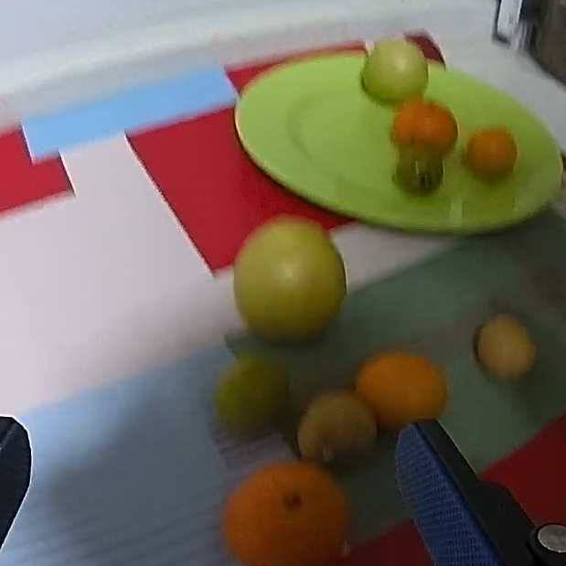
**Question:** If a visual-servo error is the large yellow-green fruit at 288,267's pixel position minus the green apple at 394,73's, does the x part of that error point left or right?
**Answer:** left

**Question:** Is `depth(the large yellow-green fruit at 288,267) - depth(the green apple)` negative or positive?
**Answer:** negative

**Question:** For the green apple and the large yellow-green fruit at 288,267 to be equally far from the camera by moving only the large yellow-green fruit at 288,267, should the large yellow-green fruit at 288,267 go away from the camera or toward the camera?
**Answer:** away from the camera

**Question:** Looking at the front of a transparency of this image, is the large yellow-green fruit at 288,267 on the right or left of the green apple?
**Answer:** left

